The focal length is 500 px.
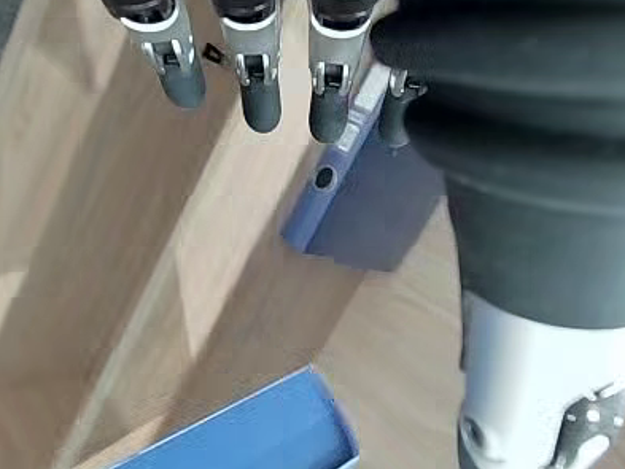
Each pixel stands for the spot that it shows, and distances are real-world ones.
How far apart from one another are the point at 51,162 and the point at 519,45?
75.3 centimetres

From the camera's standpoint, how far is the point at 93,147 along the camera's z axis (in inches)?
28.39

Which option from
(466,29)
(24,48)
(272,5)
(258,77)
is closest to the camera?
(466,29)

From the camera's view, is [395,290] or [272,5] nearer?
[272,5]

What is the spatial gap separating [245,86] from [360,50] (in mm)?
43

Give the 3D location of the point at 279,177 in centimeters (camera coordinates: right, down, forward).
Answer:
(-3.2, -5.4, 46.5)

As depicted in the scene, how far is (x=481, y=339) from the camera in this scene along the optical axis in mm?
70

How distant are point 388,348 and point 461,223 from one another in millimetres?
612

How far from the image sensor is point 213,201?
421mm

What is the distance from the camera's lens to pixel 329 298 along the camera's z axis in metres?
0.649

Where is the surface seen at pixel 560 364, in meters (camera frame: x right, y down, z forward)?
(0.031, 0.017, 0.064)

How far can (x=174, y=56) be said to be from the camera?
0.152 metres

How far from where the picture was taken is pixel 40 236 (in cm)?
72.5

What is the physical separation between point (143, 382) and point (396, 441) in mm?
333

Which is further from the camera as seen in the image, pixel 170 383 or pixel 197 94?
pixel 170 383

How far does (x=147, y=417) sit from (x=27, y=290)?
1.263ft

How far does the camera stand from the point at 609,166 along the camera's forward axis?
50 millimetres

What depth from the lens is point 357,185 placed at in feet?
1.636

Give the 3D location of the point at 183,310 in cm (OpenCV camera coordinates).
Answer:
(-12.1, 7.1, 45.7)

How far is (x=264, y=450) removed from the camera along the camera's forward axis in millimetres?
174

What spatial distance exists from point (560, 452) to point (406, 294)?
59.4 cm

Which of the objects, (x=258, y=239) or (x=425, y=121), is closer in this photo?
(x=425, y=121)

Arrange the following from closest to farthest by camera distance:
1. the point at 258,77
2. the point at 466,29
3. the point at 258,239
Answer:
1. the point at 466,29
2. the point at 258,77
3. the point at 258,239
